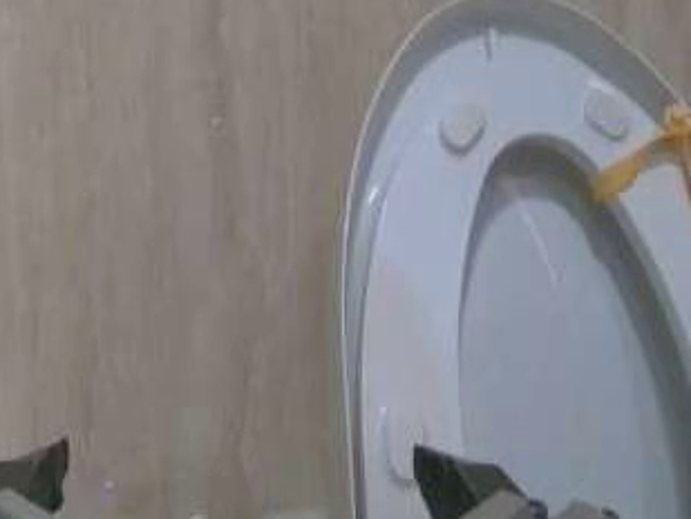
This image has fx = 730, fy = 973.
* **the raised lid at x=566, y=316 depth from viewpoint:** 65.0 cm
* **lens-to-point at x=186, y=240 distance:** 77.9 cm
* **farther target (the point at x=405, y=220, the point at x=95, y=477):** The point at x=95, y=477
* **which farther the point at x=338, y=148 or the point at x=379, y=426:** The point at x=338, y=148
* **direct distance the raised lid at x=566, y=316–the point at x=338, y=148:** 29.8 cm
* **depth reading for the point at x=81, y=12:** 73.8 cm
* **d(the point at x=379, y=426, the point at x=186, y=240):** 33.7 cm
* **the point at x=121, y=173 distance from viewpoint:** 75.5 cm
